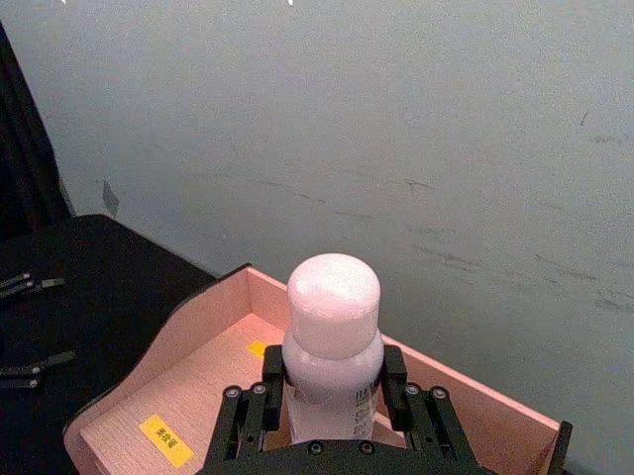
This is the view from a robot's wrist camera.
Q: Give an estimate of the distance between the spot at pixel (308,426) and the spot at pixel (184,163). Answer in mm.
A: 455 millimeters
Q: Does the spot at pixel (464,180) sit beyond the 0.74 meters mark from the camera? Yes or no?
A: No
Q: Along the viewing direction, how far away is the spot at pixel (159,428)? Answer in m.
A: 0.284 meters
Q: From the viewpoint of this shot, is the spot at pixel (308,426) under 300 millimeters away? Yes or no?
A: Yes
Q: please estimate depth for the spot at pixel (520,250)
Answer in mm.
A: 296 millimeters
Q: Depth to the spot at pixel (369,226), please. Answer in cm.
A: 37.7 centimeters
